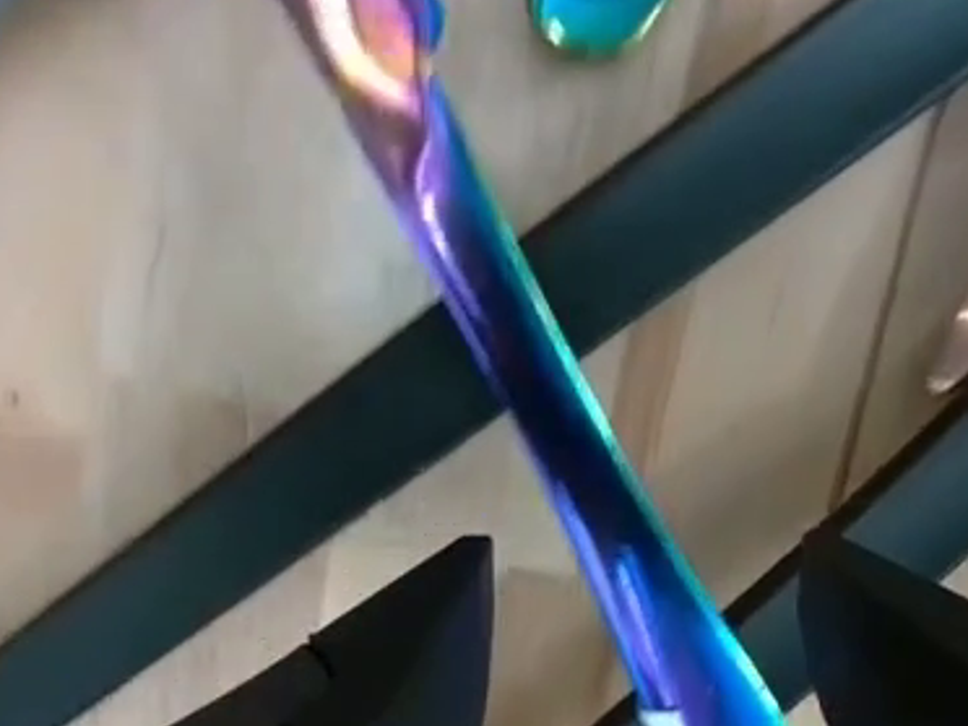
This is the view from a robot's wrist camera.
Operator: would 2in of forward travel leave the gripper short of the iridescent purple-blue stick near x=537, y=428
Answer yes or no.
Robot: No.
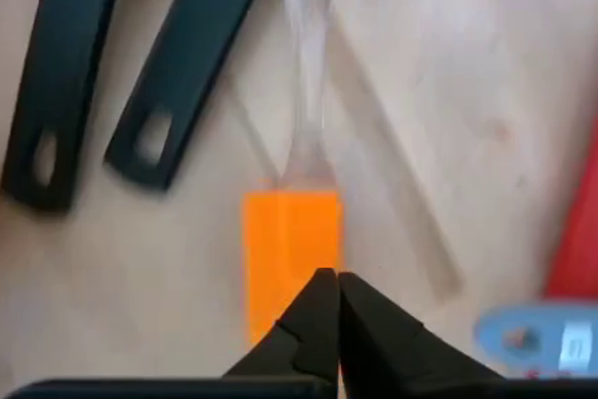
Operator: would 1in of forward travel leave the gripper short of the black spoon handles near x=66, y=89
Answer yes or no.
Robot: Yes.
